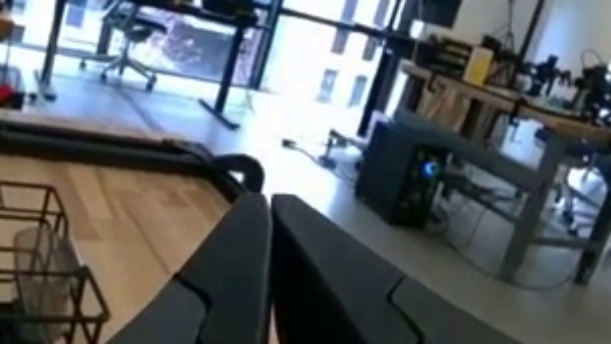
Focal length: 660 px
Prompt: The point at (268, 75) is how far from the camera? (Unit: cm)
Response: 499.9 cm or so.

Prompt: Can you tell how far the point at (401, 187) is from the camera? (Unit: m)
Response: Around 3.511 m.

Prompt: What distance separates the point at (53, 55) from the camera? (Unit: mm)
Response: Estimated at 4004 mm.

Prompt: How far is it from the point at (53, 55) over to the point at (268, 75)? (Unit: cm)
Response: Looks like 164.7 cm.

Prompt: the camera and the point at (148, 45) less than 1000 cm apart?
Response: Yes

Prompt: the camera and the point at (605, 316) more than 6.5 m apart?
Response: No

